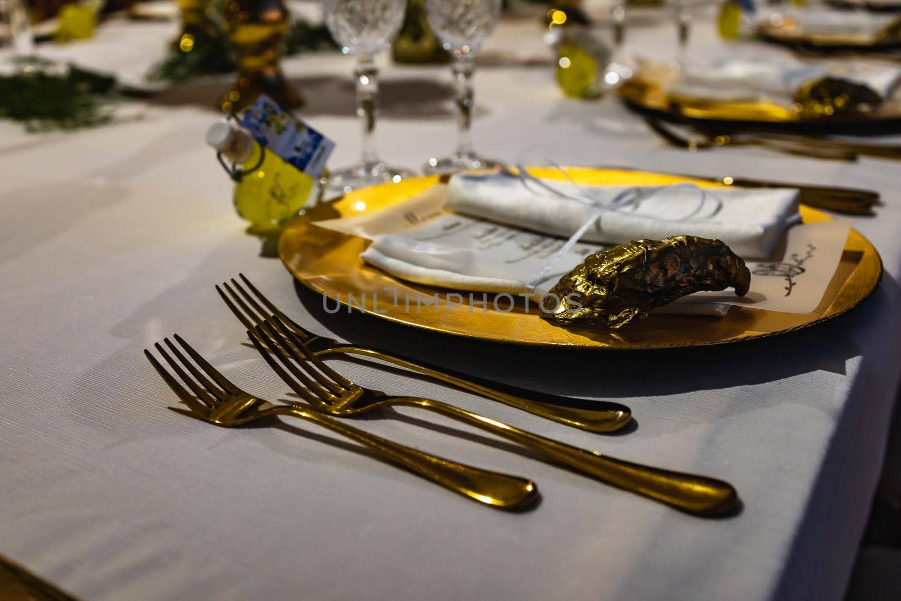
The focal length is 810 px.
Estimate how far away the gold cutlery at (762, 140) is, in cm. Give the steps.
Edge pixels: (651, 131), (857, 159)
Real size ≈ 28.0 cm
Size in pixels = √((857 − 651)² + (159 − 131)²) = 208 px
Distance = focal length × real size / size in pixels = 810 × 28.0 / 208 = 109.0 cm
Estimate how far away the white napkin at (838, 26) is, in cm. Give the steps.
Edge pixels: (779, 20), (900, 32)
Real size ≈ 27.8 cm
Size in pixels = √((900 − 779)² + (32 − 20)²) = 122 px
Distance = focal length × real size / size in pixels = 810 × 27.8 / 122 = 184.6 cm
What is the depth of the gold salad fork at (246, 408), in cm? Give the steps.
Edge pixels: (143, 354), (526, 510)
Real size ≈ 22.9 cm
Size in pixels = √((526 − 143)² + (510 − 354)²) = 414 px
Distance = focal length × real size / size in pixels = 810 × 22.9 / 414 = 44.8 cm
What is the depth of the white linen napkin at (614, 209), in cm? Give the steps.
Edge pixels: (446, 202), (786, 225)
Real size ≈ 29.6 cm
Size in pixels = √((786 − 446)² + (225 − 202)²) = 341 px
Distance = focal length × real size / size in pixels = 810 × 29.6 / 341 = 70.3 cm
